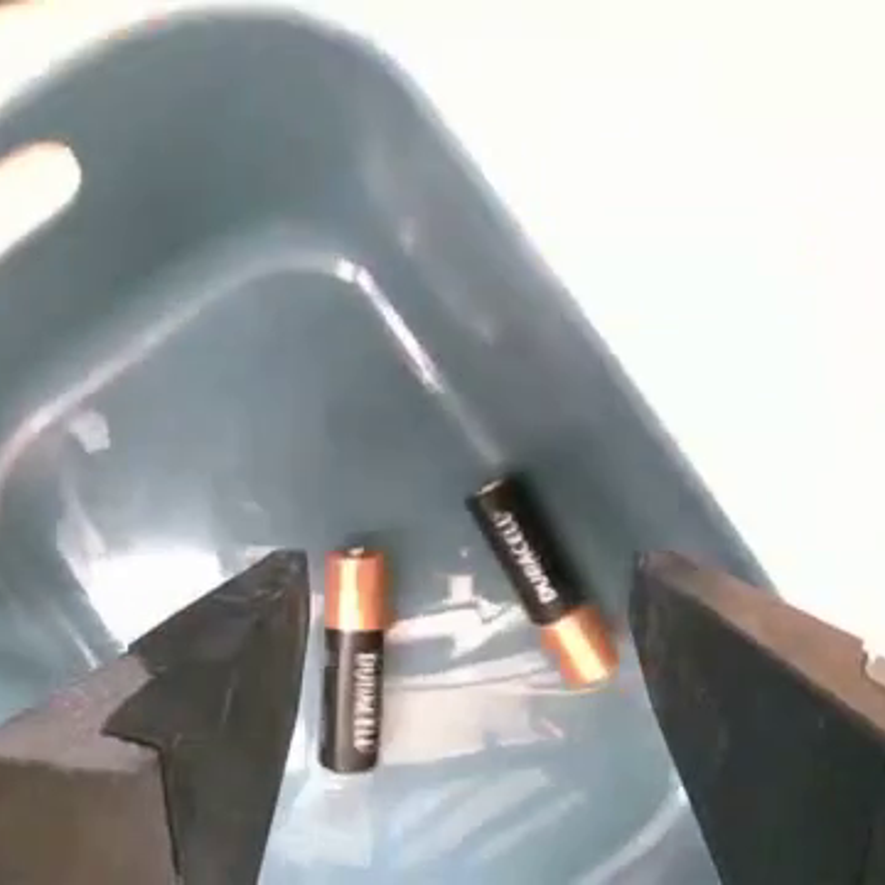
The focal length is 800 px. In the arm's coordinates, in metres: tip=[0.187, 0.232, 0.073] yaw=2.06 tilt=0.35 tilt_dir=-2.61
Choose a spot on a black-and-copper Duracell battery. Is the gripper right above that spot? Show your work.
Black-and-copper Duracell battery: at (515, 529)
Going straight down, the gripper lands at: (457, 530)
Gap right in the image ≈ 0.012 m
Gap up in the image ≈ 0.001 m
Image right, in the arm's axes = (cos(yaw), sin(yaw)) = (cos(2.06), sin(2.06)) = (-0.470, 0.883)
Image up, in the arm's axes = (-sin(yaw), cos(yaw)) = (-0.883, -0.470)
Move = gap right × image right + gap up × image up = 0.012 × (-0.470, 0.883) + 0.001 × (-0.883, -0.470) = (-0.007, 0.010) m
Goal = tip + move = (0.187, 0.232) + (-0.007, 0.010) = (0.180, 0.242) m
Length of the move = √((-0.007)² + 0.010²) = 0.012 m
Lined up (within 0.02 m)? 0.012 < 0.02, so yes
